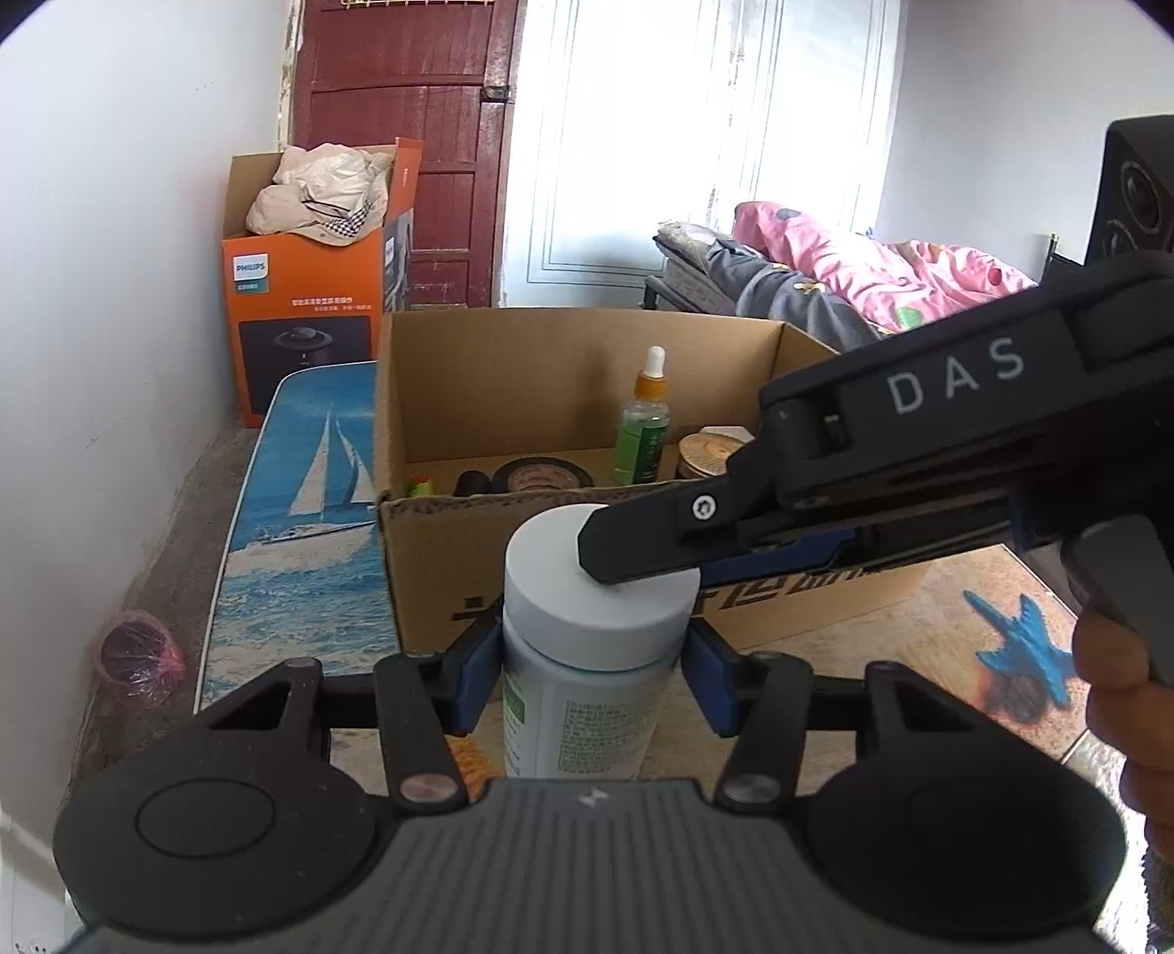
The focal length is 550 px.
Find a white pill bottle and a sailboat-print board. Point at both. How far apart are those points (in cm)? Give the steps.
White pill bottle: at (593, 650), depth ≈ 11.3 cm
Sailboat-print board: at (303, 588), depth ≈ 27.0 cm
Difference across the image ≈ 16.0 cm
Depth difference = 27.0 − 11.3 = 15.7 cm
Distance = √(difference across the image² + depth difference²) = √(16.0² + 15.7²) = 22.4 cm
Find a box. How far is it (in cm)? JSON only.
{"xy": [475, 389], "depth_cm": 37.0}
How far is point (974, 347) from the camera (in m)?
0.057
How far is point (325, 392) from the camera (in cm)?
46.4
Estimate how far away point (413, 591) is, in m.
0.181
